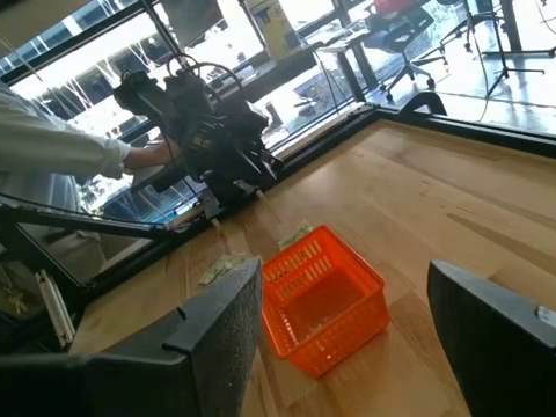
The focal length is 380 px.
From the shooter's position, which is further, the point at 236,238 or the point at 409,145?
the point at 236,238

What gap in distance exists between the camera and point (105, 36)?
2.79 metres

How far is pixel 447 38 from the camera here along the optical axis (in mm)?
3232

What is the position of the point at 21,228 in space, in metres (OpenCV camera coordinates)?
(-0.463, 0.037, 0.723)

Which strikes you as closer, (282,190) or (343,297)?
(343,297)

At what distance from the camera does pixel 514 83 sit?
7.845 ft

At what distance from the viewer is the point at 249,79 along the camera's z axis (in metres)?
1.24

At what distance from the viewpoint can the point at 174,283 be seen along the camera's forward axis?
66.5 cm

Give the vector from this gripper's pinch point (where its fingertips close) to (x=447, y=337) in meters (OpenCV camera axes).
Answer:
(0.021, 0.013, -0.018)

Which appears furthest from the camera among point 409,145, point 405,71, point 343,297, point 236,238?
point 405,71

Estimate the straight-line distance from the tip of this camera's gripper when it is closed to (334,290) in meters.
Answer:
0.34

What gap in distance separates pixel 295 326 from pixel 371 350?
0.10 meters

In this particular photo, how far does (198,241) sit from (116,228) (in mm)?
156

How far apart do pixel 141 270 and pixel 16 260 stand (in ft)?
0.70

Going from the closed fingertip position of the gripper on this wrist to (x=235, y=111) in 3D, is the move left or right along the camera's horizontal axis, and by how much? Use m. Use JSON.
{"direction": "left", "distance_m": 0.086}

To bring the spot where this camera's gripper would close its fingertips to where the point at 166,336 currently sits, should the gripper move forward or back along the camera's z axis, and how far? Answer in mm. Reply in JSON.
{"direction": "back", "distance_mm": 42}

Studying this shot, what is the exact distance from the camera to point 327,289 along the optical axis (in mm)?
440

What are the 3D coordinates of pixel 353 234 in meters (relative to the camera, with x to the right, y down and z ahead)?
(0.104, 0.035, 0.504)

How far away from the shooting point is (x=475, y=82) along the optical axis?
269.0 cm

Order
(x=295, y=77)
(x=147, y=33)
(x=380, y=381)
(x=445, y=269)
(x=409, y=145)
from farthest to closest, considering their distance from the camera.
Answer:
(x=147, y=33) → (x=295, y=77) → (x=409, y=145) → (x=380, y=381) → (x=445, y=269)

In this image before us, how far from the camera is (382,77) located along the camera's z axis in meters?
3.35

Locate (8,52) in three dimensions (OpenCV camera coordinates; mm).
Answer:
(-1885, -1096, 2821)

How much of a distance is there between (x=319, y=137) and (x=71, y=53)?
2.68m

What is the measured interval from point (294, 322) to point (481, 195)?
268 millimetres

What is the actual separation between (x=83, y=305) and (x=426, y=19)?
3.34 m

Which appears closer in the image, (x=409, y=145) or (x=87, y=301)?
(x=409, y=145)

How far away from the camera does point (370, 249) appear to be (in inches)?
18.13
